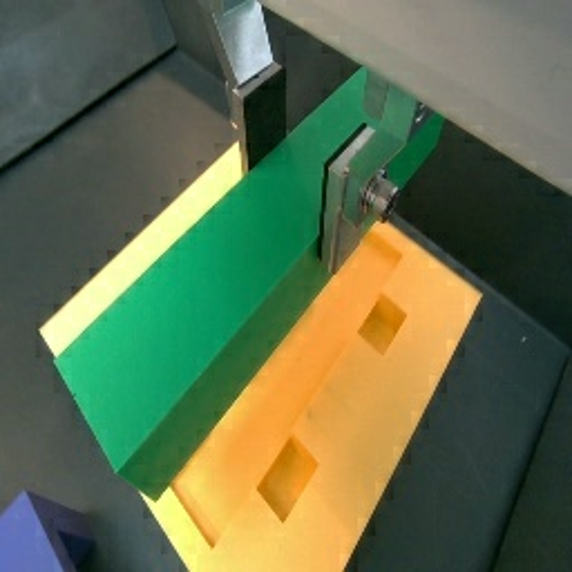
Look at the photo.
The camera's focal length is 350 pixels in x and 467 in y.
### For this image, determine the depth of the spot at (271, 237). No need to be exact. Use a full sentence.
The spot at (271, 237) lies at roughly 13 cm from the camera.

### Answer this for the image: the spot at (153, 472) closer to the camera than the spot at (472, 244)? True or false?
True

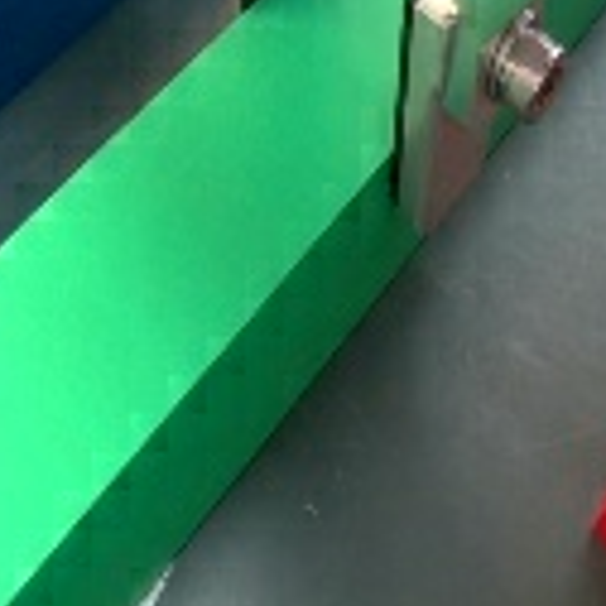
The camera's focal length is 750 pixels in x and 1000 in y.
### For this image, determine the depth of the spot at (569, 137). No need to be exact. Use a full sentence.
The spot at (569, 137) lies at roughly 18 cm from the camera.

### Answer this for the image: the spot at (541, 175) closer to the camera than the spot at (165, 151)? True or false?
False

